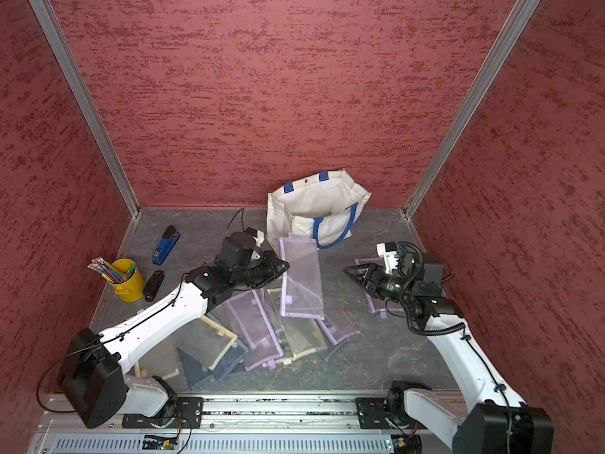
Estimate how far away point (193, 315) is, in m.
0.539
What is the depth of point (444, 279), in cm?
66.9
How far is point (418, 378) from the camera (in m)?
0.815
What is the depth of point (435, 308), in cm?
57.6
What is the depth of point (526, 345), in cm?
72.5
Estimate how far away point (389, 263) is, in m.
0.735
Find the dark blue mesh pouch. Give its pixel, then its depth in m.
(198, 375), 0.810 m
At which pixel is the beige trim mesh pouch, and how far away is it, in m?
(214, 341), 0.848 m
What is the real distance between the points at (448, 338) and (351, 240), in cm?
63.9
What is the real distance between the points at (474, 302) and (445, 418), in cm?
52.8
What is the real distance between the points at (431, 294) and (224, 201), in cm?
85.3
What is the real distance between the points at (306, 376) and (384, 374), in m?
0.226
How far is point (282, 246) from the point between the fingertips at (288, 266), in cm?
5.9
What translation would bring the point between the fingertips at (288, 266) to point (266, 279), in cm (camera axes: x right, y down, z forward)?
-6.0, 2.3, -8.0
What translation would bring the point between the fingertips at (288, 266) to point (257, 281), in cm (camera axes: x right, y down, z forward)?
-7.9, 2.6, -8.6
